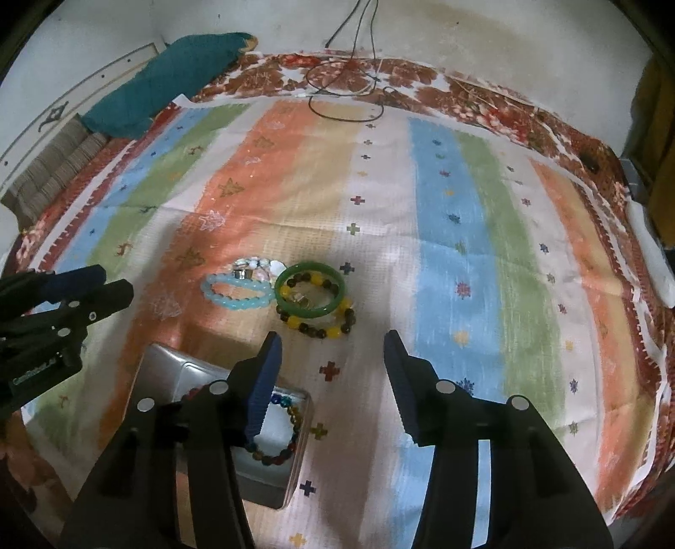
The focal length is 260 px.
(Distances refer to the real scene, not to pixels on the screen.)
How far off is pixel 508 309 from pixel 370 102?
561 mm

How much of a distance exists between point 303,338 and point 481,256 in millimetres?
250

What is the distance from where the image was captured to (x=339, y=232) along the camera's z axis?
0.317 metres

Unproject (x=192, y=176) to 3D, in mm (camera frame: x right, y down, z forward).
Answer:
(-242, -168, 366)

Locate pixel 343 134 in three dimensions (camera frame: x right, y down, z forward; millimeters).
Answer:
(12, -271, 442)

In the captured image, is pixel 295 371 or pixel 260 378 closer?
pixel 260 378

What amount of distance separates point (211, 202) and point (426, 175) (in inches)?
13.33

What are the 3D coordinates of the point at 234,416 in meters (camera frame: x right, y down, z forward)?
(-0.032, 0.044, 0.069)

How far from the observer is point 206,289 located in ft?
0.865

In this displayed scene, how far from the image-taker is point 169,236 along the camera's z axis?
0.978 ft

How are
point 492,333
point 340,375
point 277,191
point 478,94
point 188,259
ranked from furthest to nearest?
point 478,94, point 277,191, point 188,259, point 492,333, point 340,375

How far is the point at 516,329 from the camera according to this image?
25.7cm

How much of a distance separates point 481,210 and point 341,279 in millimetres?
263

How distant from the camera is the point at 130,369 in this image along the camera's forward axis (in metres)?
0.198

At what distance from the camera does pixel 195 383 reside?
20.7 cm

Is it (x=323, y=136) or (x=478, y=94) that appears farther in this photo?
(x=478, y=94)

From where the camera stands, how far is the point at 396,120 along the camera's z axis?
49.4 cm

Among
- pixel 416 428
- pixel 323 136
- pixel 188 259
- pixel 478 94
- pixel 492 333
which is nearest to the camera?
pixel 416 428

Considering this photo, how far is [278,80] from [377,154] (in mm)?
473

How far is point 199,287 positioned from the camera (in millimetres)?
264

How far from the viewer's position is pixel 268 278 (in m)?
0.280

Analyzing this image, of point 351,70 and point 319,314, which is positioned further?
point 351,70

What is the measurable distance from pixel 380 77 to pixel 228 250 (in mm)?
696
